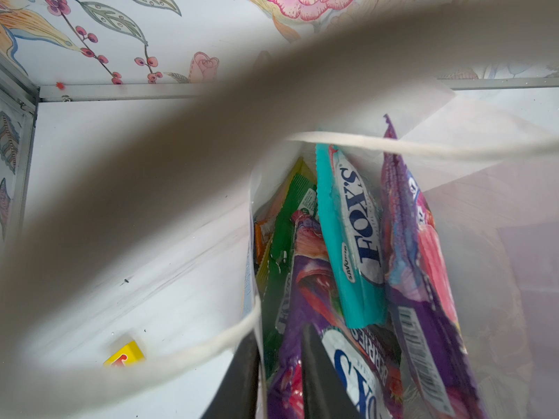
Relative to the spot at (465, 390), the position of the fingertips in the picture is higher.
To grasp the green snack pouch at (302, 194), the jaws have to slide right.
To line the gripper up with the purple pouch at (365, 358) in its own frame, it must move 39 mm down.
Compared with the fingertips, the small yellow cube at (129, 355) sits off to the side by 170 mm to the left.
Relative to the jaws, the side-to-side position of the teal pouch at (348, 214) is 47 mm to the right.
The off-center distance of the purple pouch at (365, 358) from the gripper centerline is 46 mm to the right.
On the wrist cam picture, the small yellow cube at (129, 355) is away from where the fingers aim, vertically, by 176 mm down.
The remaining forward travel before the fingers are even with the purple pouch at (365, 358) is 16 mm.
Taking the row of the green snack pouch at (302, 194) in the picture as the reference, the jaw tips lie below it.
